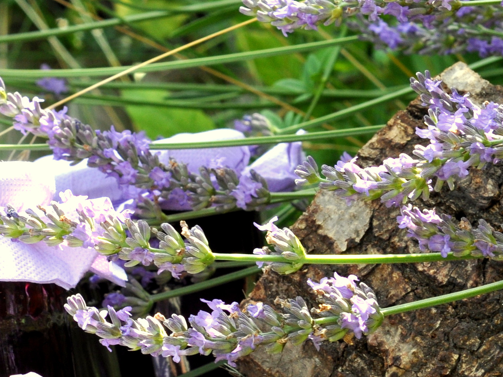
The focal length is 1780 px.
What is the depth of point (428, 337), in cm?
52.4
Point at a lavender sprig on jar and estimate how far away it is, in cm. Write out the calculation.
Location: (237, 322)
Edge pixels: (80, 327), (380, 313)
Apparent span = √((380 - 80)² + (327 - 313)²) = 300 px
Actual span ≈ 8.1 cm
Distance = focal length × actual span / apparent span = 1780 × 8.1 / 300 = 48.1 cm
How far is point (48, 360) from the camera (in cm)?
56.7
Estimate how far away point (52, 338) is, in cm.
57.0
